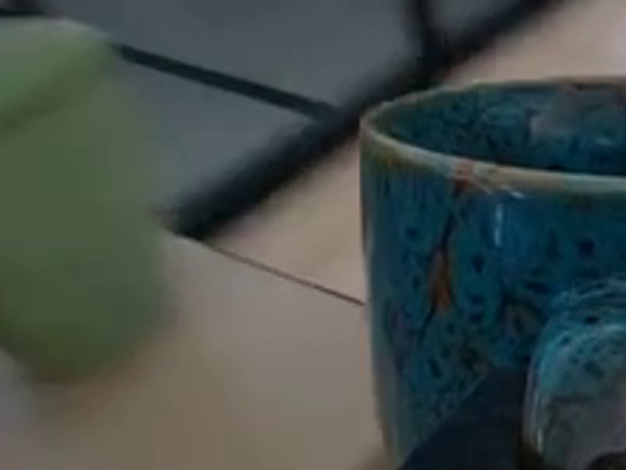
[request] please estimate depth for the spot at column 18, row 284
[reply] approximately 30.7 cm
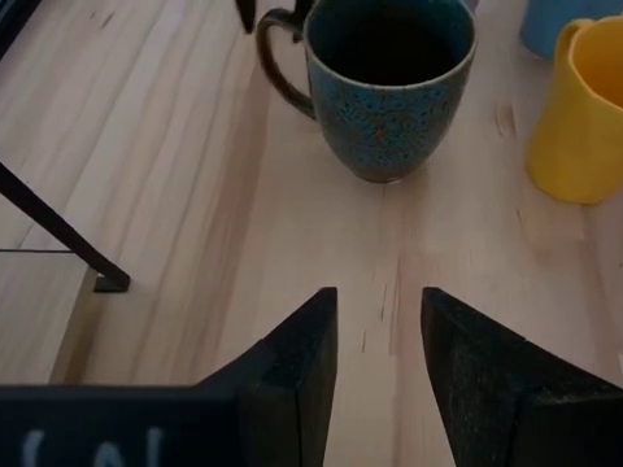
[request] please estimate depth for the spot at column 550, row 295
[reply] approximately 26.8 cm
